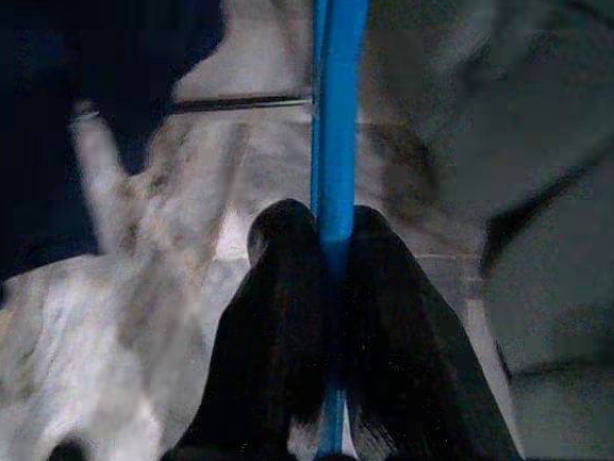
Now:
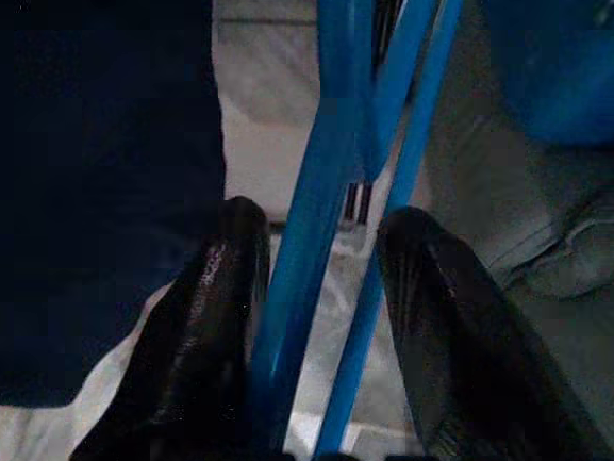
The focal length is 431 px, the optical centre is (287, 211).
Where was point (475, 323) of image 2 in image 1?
on the gripper
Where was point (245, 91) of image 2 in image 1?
out of view
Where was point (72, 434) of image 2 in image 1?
[70, 286]
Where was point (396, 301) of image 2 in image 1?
on the gripper
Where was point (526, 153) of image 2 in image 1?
out of view
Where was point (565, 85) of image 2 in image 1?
out of view
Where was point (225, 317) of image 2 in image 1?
on the gripper
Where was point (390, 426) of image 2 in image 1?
hidden
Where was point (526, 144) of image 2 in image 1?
out of view
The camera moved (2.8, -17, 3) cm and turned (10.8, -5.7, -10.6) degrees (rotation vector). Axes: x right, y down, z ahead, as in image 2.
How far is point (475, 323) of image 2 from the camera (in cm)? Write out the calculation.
Match in image 1: it moves with the camera, so can't triangulate
Depth by eye ≈ 6.1 cm
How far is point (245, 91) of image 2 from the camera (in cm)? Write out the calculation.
Match in image 1: out of view, so can't triangulate
Depth by eye ≈ 103.4 cm
